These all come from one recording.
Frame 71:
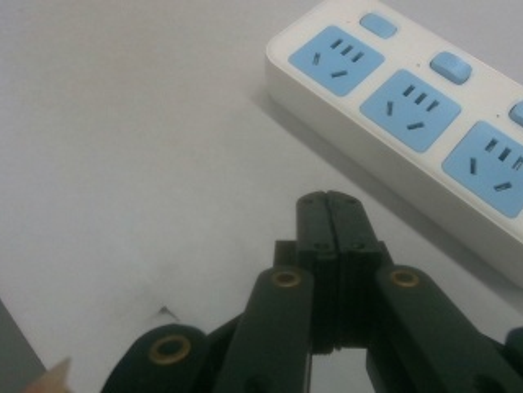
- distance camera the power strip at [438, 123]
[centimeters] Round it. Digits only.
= 14
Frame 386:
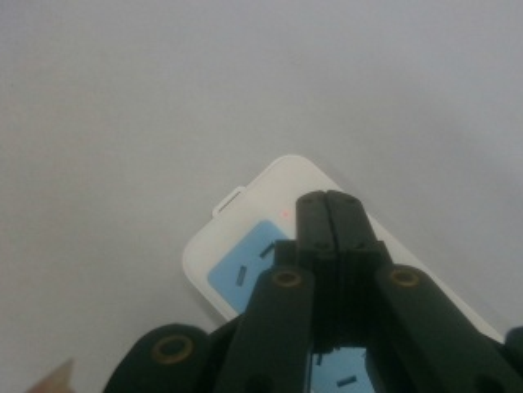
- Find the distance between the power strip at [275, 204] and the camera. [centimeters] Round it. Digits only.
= 15
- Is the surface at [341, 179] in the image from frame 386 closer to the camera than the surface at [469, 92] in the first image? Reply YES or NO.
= NO
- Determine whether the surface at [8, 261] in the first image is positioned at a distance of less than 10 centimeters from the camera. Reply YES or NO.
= NO
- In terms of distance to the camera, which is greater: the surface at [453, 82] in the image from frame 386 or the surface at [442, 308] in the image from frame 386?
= surface at [453, 82] in the image from frame 386
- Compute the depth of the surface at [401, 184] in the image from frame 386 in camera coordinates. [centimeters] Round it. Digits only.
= 18
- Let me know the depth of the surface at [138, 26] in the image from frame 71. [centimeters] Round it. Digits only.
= 22
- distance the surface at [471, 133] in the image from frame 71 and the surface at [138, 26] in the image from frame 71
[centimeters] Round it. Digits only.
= 19
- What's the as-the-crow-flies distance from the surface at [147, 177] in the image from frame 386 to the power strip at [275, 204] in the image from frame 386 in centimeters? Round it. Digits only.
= 7
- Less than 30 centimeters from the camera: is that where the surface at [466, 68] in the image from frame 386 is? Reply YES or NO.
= YES
